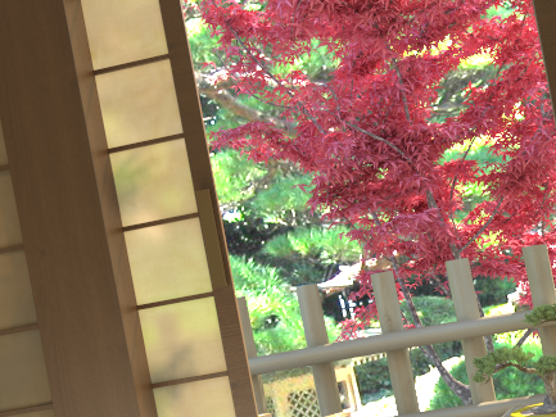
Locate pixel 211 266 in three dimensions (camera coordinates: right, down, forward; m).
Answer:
(-0.20, 0.18, 3.46)

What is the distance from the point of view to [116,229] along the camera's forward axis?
347cm

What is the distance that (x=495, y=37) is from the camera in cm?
685

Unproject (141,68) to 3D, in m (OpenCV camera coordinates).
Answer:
(-0.43, -0.43, 3.57)

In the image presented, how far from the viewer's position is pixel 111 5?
11.8 feet

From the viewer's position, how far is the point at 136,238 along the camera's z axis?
3.55m

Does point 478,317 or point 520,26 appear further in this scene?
point 520,26

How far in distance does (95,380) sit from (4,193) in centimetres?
66

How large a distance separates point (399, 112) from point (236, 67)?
119 cm

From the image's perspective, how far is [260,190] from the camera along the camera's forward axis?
9592 millimetres

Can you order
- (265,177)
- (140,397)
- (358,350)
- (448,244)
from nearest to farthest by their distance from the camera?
(140,397), (358,350), (448,244), (265,177)

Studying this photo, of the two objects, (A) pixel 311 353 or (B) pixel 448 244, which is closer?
(A) pixel 311 353

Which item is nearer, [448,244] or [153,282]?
[153,282]

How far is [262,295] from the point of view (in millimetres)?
9526

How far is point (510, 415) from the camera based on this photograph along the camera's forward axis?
210 inches

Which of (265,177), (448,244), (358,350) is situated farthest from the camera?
(265,177)

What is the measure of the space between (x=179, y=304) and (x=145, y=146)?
504 mm

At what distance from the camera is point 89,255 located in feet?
11.0

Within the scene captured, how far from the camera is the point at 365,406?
9.50 meters

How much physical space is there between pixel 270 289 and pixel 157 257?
6.02m

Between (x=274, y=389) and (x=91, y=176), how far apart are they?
634 cm

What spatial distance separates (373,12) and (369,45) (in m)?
0.75

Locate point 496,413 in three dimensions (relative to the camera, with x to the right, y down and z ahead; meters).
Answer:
(1.11, 1.05, 5.80)
